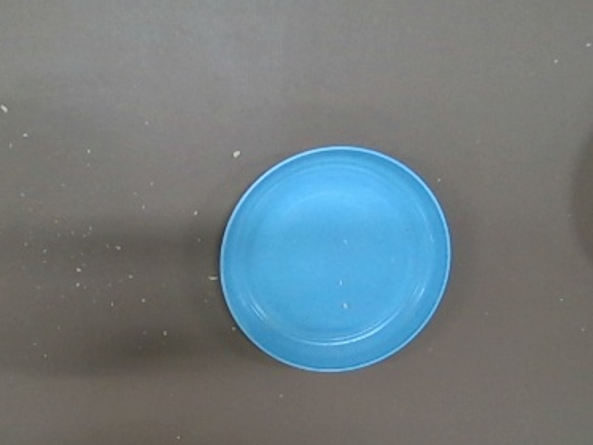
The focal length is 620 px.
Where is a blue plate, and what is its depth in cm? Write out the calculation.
Location: (336, 247)
Opposite edges: (220, 259), (449, 259)
Size in the image = 449 - 220 = 229 px
Physical size ≈ 19.9 cm
Depth = focal length × physical size / size in the image = 620 × 19.9 / 229 = 53.9 cm
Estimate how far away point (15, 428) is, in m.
0.59
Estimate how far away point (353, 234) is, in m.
0.54
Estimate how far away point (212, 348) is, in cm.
57.4
